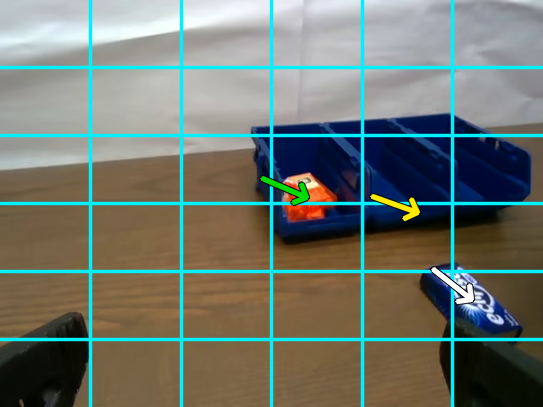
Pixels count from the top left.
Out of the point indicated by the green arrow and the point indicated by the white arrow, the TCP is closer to the point indicated by the white arrow.
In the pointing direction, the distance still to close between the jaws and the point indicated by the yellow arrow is 11.8 inches.
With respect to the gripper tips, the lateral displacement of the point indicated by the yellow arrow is 6.3 inches right.
